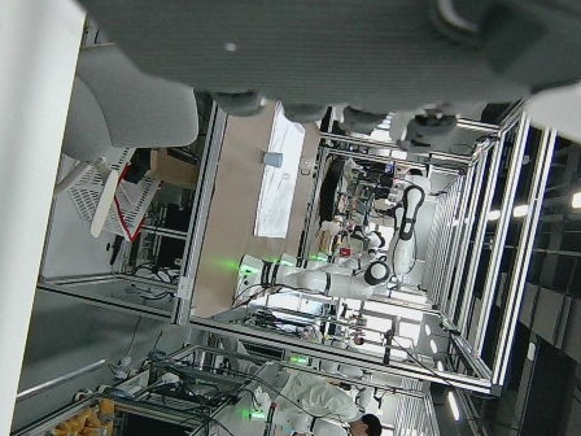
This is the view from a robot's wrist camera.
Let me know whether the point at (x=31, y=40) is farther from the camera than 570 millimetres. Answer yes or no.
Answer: Yes.
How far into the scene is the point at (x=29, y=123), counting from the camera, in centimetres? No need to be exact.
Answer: About 102 centimetres.
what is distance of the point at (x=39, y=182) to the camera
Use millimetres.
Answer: About 1042 millimetres.
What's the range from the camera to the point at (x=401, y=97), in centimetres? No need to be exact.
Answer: About 12 centimetres.
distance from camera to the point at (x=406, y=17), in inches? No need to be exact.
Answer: About 4 inches.
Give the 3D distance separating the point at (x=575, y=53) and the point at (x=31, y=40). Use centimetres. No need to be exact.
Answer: About 106 centimetres.
